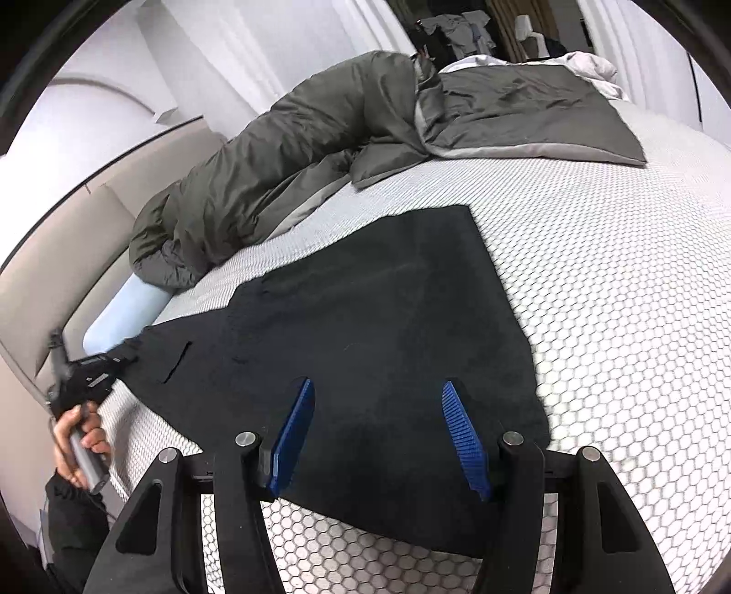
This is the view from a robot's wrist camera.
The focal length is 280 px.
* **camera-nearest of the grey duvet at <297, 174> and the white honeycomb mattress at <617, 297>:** The white honeycomb mattress
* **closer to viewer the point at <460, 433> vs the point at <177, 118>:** The point at <460, 433>
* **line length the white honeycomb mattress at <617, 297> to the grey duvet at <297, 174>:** 71.2 centimeters
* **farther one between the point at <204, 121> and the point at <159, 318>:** The point at <204, 121>
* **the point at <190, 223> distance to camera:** 59.4 centimeters
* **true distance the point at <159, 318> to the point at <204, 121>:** 166.7 centimeters
